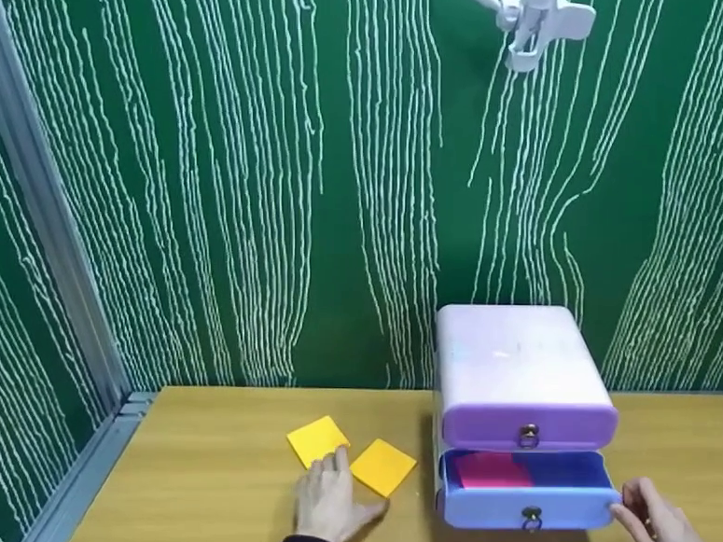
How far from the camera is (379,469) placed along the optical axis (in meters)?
0.73

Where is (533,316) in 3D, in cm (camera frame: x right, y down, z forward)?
(23.8, 6.3, 66.2)

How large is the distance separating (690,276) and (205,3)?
80.6cm

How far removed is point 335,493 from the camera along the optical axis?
628mm

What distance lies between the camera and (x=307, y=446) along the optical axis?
0.78m

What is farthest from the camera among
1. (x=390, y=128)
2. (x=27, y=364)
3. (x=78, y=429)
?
(x=78, y=429)

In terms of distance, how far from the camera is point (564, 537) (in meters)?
0.63

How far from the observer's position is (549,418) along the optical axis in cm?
54.3

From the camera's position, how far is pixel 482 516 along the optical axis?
55.6 centimetres

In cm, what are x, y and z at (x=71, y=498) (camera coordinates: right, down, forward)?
(-42.1, 33.3, 76.0)

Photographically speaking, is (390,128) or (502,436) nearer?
(502,436)

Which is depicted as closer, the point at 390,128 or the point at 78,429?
the point at 390,128

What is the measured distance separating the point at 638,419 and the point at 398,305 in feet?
1.53

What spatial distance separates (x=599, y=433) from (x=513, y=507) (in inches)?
5.10

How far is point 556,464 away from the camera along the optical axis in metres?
0.61

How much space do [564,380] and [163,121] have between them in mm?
613

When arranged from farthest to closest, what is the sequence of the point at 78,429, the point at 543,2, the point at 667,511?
the point at 78,429, the point at 667,511, the point at 543,2

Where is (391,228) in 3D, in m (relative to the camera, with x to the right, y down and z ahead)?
(0.046, -0.063, 0.733)

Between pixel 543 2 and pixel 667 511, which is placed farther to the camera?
pixel 667 511

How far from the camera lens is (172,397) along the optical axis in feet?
2.94

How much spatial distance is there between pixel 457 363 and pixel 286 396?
0.40 meters

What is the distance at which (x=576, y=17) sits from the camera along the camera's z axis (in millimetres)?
442

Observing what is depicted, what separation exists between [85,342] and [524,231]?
0.73m
